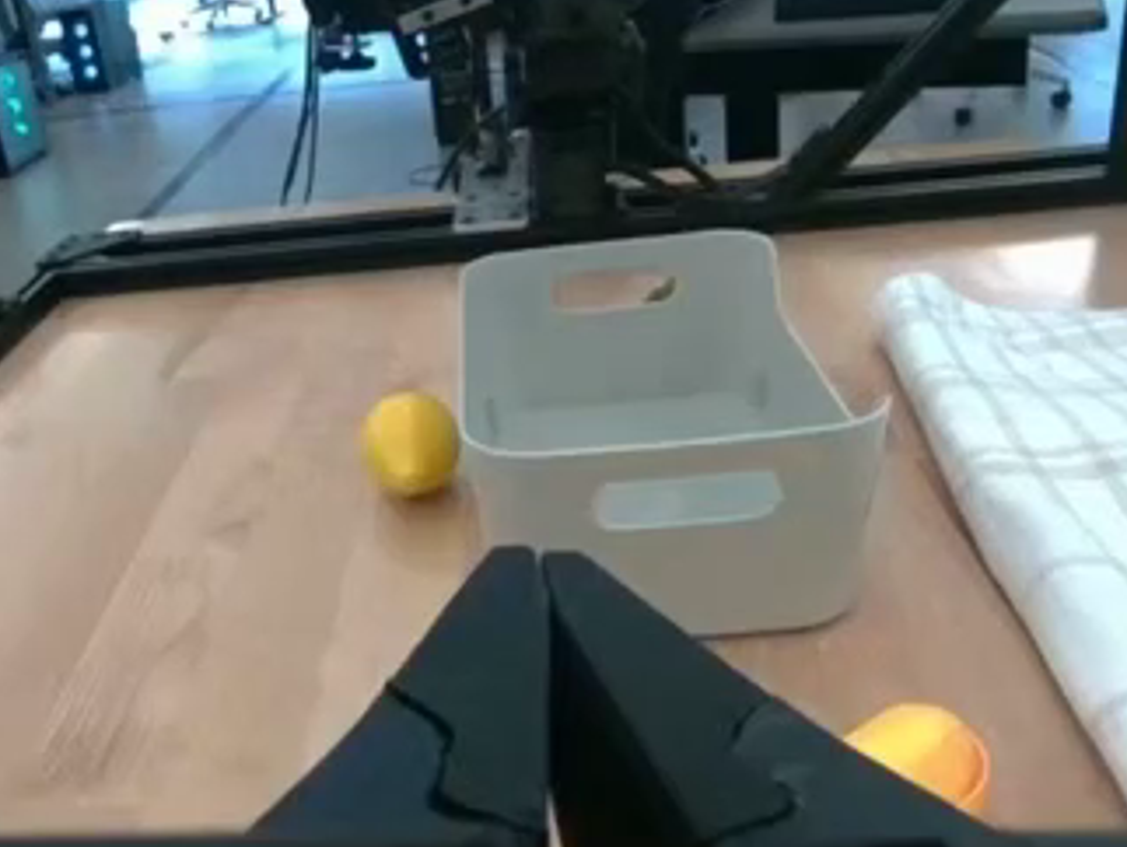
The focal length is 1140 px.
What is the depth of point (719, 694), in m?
0.074
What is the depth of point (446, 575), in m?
0.442
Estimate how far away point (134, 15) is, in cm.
513.9
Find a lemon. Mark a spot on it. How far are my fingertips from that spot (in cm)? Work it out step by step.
Where the fingertips would meet: at (551, 612), depth: about 11.0 cm
Lemon: at (411, 435), depth: about 47.5 cm
Ahead = object depth - fingertip depth = 47.5 - 11.0 = 36.5 cm
Right of the fingertips: about -2.5 cm
Down from the fingertips: about -1.0 cm
Distance = sqrt(ahead^2 + right^2 + down^2) = sqrt(36.5^2 + (-2.5)^2 + (-1.0)^2) = 36.6 cm
